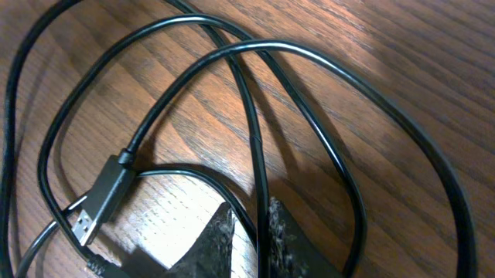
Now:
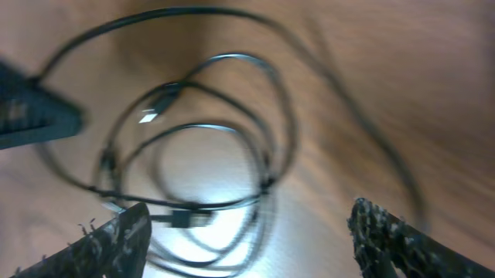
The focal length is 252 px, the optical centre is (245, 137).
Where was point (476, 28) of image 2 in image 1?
out of view
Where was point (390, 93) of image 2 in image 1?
out of view
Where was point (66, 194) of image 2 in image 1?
out of view
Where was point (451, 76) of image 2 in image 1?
out of view
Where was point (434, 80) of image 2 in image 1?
out of view
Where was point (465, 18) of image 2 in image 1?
out of view
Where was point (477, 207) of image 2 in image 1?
out of view
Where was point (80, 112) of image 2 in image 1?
moved
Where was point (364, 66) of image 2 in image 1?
out of view
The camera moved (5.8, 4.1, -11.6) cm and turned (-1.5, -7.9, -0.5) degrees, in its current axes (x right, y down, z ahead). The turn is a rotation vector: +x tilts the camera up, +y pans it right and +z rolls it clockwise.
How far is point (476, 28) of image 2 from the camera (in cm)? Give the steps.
Same point in image 1: out of view, so can't triangulate
Depth ≈ 16.8 cm
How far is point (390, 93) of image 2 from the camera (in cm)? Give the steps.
Same point in image 1: out of view, so can't triangulate
Depth ≈ 18.1 cm
